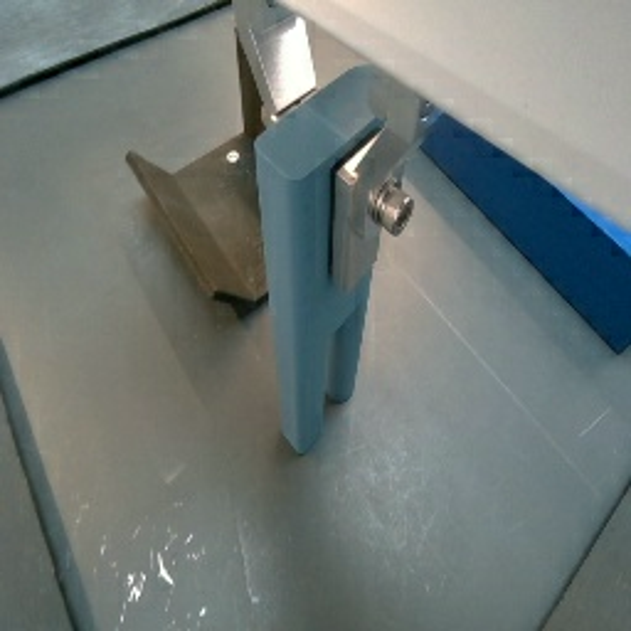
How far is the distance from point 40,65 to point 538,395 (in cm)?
47.8

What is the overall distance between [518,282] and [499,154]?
7.3 centimetres

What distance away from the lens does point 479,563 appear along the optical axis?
20.3 centimetres

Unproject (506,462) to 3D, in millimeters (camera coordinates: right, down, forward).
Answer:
(118, 66, 227)

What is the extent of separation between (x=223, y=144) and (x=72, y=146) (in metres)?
0.13

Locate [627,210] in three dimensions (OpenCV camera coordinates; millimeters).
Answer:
(51, -13, 61)

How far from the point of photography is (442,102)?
0.08 metres

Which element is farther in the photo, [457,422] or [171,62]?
[171,62]

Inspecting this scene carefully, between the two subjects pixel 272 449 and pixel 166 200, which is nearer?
pixel 272 449

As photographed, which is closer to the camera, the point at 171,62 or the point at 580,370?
the point at 580,370

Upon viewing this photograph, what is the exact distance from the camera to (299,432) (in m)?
0.21

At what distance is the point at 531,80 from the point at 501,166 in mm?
250

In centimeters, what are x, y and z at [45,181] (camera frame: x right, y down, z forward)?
(-21.6, -8.3, 31.3)

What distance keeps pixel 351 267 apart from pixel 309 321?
0.03 meters

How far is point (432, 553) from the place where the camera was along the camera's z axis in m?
0.20

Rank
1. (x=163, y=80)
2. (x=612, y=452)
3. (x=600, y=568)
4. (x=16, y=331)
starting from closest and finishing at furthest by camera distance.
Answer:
(x=600, y=568), (x=612, y=452), (x=16, y=331), (x=163, y=80)

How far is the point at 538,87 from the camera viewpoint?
63 millimetres

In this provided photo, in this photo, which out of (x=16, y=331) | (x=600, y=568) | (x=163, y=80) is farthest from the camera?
(x=163, y=80)

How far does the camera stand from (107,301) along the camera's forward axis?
10.44 inches

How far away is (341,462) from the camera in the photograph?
0.22 meters

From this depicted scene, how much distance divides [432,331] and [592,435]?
106 mm

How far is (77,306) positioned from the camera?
0.26 metres

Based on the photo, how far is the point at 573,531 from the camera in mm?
212
